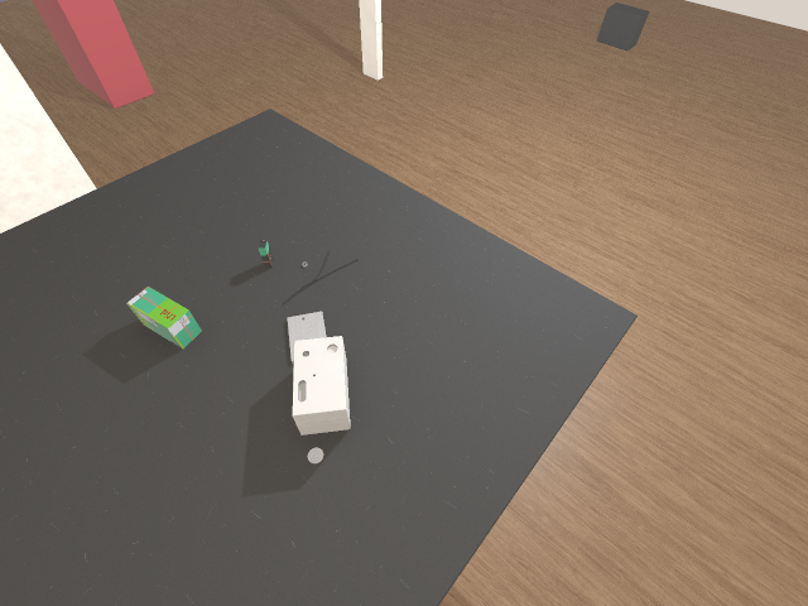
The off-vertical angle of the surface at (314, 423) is 0°.
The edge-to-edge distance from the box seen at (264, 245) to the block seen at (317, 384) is 0.244 meters.
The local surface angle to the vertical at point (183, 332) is 0°.
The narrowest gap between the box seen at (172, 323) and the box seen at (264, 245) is 0.179 meters.
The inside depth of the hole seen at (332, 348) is 0.005 meters.
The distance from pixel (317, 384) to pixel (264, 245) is 0.342 meters.
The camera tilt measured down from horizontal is 52°.
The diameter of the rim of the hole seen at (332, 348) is 0.017 meters.
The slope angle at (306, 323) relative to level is 0°.
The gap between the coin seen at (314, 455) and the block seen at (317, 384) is 0.023 meters.
